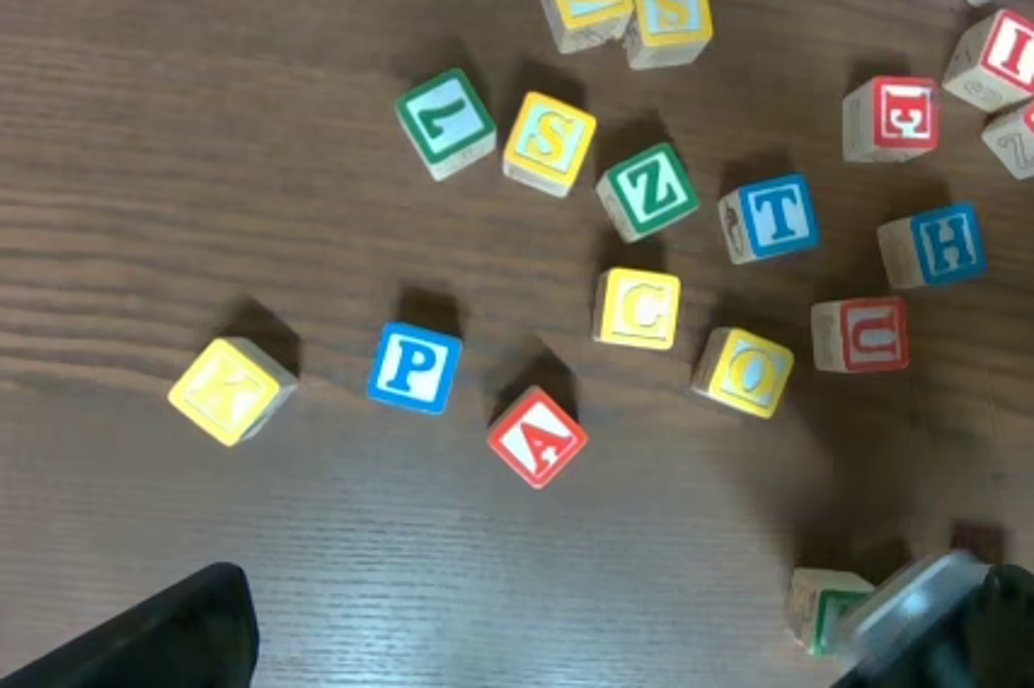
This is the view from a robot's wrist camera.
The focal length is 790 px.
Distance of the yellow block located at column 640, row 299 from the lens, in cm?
31.9 cm
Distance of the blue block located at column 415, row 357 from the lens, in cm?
30.7 cm
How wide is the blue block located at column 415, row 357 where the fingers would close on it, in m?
0.031 m
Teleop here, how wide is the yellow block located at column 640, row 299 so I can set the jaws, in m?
0.033 m
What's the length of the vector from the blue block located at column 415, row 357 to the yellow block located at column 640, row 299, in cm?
9.2 cm
